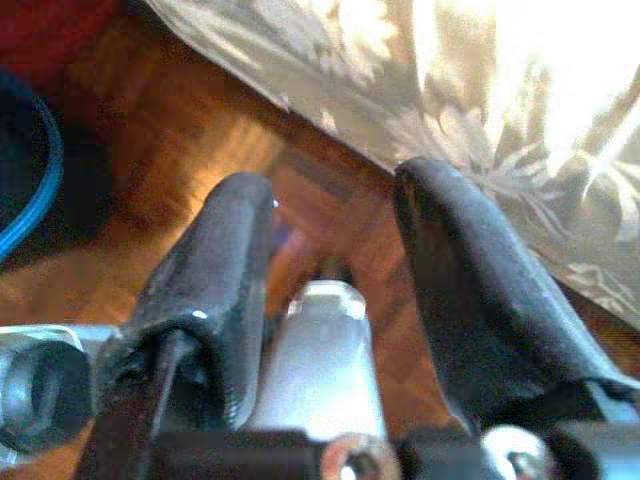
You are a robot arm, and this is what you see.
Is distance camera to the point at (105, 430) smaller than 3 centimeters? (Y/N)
N

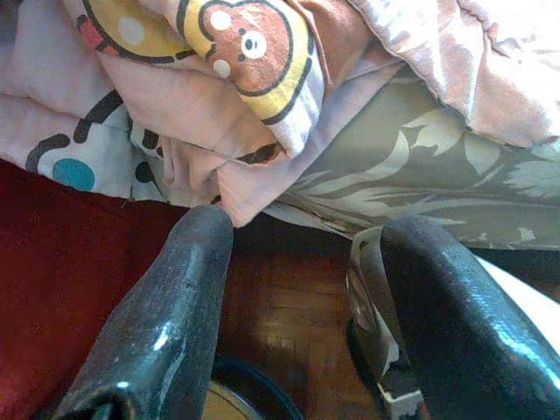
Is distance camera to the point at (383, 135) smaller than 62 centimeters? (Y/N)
Y

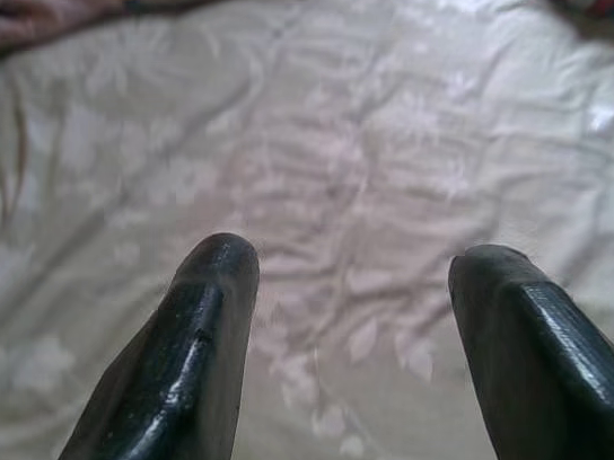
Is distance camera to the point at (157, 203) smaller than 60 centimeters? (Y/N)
Y

